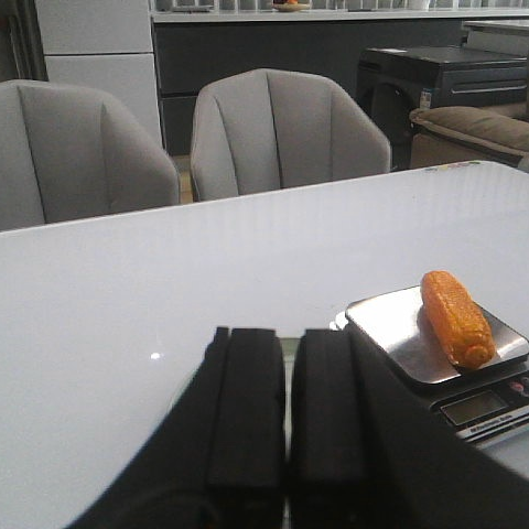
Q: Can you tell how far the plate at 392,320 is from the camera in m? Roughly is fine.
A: 0.54 m
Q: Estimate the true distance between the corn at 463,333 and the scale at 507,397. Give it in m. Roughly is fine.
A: 0.07 m
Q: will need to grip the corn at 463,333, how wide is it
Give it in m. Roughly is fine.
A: 0.04 m
